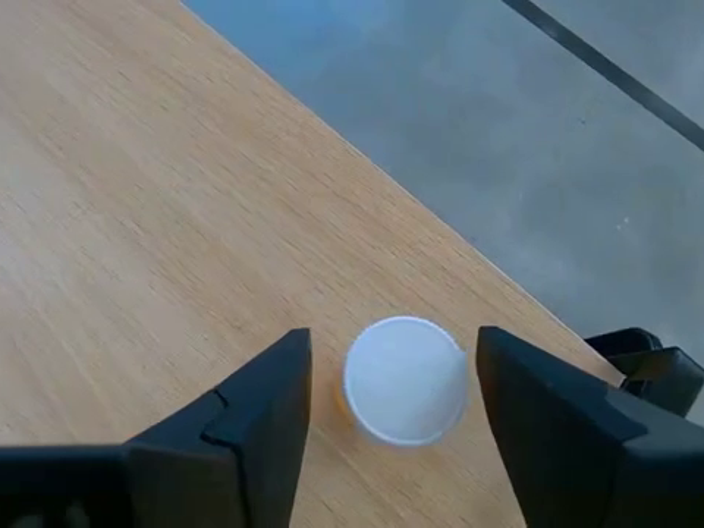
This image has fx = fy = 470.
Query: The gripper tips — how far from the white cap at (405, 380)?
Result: 1.4 centimeters.
